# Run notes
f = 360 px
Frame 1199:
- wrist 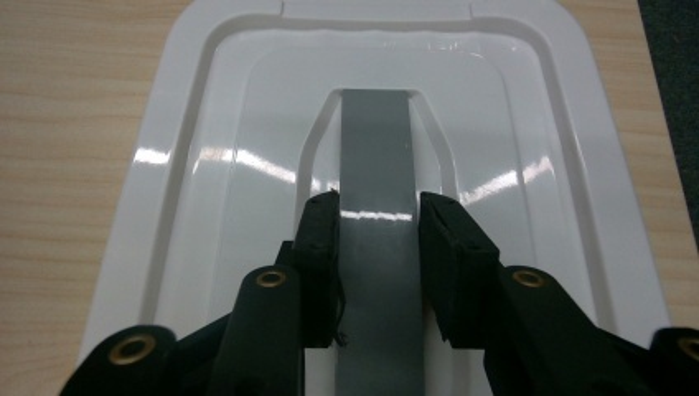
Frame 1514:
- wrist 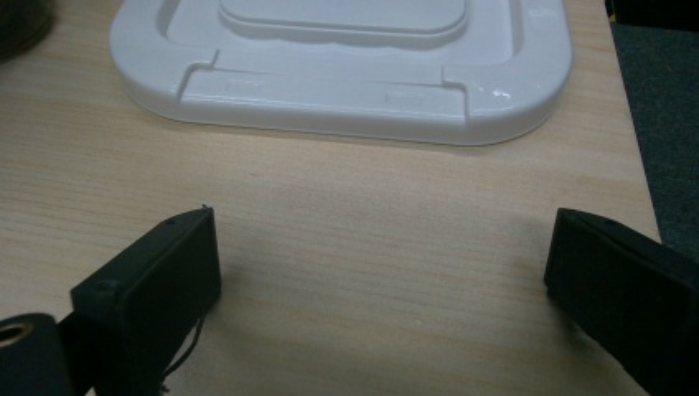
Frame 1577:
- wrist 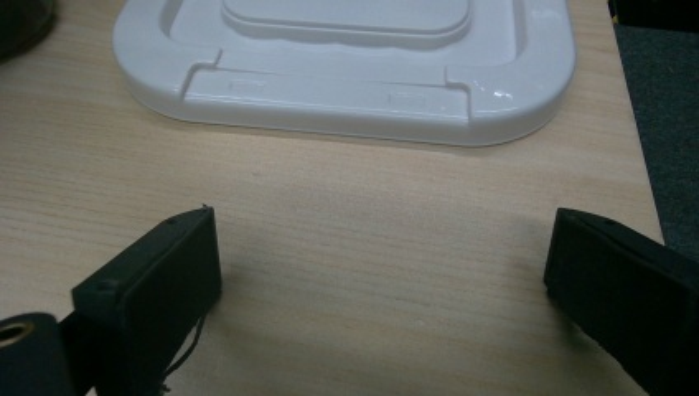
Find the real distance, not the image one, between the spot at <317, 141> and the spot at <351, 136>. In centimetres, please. 1.2 centimeters
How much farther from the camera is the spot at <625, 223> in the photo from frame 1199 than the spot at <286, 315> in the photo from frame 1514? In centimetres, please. 2.3 centimeters
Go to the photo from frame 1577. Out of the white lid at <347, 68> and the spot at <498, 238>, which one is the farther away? the white lid at <347, 68>
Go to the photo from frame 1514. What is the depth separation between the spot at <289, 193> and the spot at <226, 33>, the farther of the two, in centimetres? 2.5 centimeters
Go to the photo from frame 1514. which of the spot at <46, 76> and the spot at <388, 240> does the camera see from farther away the spot at <46, 76>
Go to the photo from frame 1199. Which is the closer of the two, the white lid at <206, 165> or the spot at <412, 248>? the spot at <412, 248>
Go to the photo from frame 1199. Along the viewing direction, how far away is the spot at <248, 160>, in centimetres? 14.0 centimeters
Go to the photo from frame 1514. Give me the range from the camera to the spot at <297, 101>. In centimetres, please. 11.6 centimeters
